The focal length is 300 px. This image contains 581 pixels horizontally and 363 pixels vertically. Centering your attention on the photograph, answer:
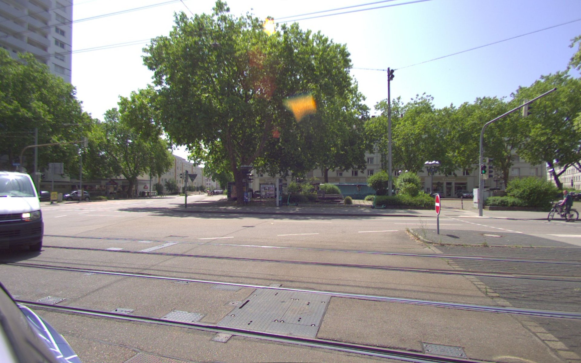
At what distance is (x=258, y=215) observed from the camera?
19.9m

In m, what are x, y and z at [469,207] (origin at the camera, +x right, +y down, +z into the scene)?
(14.11, 2.04, 23.26)

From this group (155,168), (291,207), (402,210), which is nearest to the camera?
(402,210)

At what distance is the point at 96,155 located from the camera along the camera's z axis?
2565 inches

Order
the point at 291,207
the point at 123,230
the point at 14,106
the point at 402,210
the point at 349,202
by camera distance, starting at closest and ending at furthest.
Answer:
1. the point at 123,230
2. the point at 402,210
3. the point at 291,207
4. the point at 349,202
5. the point at 14,106

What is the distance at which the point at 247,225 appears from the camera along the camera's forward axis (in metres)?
13.2

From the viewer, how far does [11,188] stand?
7706mm

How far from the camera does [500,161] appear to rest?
180 ft

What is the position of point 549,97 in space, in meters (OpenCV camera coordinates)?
(36.19, -11.08, 41.43)

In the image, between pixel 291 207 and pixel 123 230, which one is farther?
pixel 291 207

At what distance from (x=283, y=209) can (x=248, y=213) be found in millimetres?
3096

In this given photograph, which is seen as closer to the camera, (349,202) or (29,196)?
(29,196)

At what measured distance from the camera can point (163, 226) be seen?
12.5 m

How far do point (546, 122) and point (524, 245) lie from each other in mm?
48739

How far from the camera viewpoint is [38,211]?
7434 mm

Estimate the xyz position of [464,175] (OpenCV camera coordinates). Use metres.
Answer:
(41.88, -1.10, 70.64)

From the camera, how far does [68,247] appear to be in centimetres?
768

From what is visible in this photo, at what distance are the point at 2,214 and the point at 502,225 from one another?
16.7 m

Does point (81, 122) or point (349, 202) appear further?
point (81, 122)

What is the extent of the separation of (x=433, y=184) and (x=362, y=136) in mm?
27394

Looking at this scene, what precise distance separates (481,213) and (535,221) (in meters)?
3.99

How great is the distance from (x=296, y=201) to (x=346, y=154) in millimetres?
27736

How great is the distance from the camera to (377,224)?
13.3 metres
